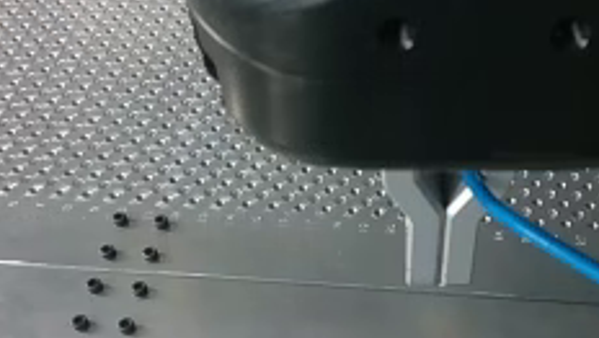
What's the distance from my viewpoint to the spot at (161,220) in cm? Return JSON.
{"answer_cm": 58.8}

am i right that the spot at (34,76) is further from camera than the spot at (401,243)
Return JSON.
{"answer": true}

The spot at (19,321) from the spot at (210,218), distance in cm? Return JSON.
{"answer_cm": 14.5}

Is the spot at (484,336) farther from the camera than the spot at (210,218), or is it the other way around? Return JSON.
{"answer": "spot at (210,218)"}

